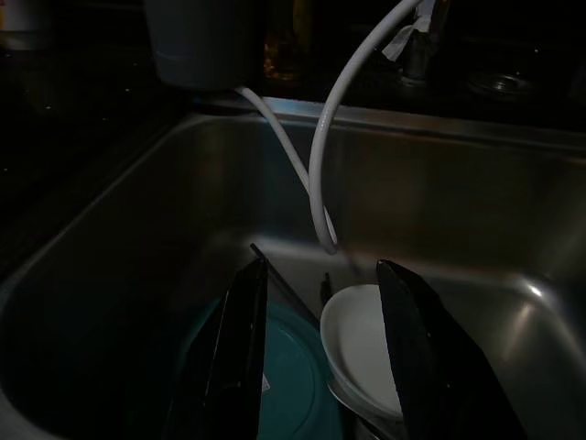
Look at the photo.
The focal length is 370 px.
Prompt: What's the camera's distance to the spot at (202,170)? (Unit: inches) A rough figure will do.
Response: approximately 17 inches

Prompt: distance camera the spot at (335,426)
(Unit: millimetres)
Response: approximately 341 millimetres

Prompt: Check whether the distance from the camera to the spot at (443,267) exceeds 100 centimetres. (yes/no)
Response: no

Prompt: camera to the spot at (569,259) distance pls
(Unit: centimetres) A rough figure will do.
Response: approximately 44 centimetres

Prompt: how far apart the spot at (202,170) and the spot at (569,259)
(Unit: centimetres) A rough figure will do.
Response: approximately 45 centimetres

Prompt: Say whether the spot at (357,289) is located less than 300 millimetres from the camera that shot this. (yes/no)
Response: no

